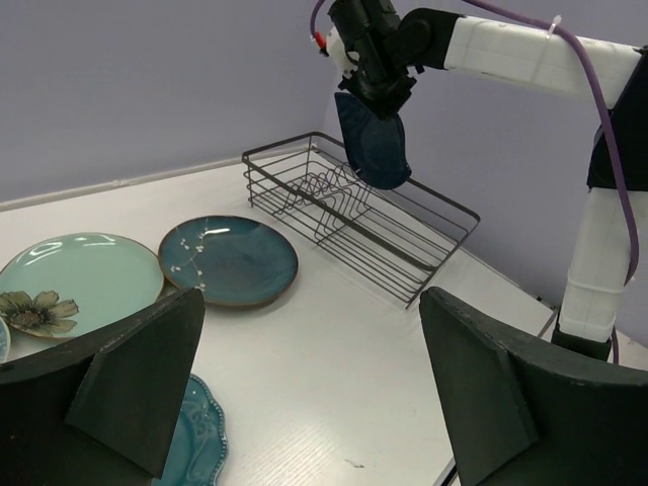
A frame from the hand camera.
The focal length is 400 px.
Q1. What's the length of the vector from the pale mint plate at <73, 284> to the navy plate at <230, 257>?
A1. 8.6 inches

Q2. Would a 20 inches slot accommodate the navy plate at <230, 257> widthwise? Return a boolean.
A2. true

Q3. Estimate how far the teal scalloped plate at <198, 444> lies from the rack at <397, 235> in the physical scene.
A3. 21.9 inches

